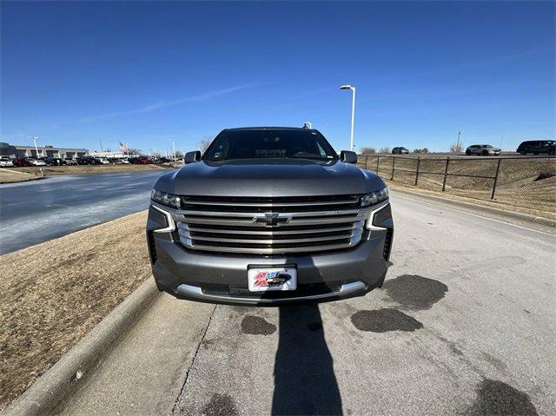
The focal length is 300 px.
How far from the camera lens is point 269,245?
89.4 inches

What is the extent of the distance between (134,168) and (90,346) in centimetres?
5124

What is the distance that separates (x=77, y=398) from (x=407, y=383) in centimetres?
222

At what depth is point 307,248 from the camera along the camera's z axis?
2.31 meters

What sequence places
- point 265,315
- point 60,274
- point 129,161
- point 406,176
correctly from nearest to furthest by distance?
1. point 265,315
2. point 60,274
3. point 406,176
4. point 129,161

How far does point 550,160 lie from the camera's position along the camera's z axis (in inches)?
688

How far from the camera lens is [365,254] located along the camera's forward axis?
7.77 ft

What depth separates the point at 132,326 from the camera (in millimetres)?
2760

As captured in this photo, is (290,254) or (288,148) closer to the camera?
(290,254)

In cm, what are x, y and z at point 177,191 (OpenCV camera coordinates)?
(-79, -13, 235)

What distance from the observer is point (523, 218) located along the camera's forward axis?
771cm

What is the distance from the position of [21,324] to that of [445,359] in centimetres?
361

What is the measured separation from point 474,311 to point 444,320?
0.42 m

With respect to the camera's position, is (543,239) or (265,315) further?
(543,239)

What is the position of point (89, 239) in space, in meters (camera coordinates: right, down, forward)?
(-3.44, 0.57, 5.49)

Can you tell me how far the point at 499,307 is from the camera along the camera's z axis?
3.10m

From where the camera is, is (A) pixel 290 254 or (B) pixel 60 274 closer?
(A) pixel 290 254

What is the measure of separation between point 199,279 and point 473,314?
8.79 feet

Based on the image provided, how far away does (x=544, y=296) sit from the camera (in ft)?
11.0

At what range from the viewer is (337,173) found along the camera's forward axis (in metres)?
2.57

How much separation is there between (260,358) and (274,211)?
45.8 inches

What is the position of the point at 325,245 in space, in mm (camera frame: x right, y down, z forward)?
(372, 294, 2357)

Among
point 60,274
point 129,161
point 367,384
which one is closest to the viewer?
point 367,384
